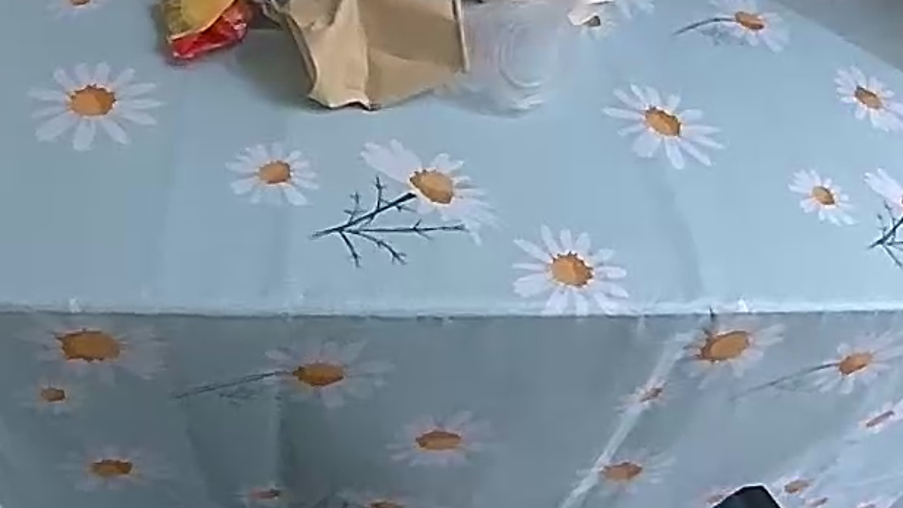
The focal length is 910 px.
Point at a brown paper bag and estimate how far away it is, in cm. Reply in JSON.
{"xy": [382, 46], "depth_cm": 44.4}
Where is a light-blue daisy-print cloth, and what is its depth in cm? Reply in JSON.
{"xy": [837, 256], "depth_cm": 43.9}
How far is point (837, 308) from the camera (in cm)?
41.8
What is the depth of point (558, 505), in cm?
56.4
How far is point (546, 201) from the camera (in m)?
0.436
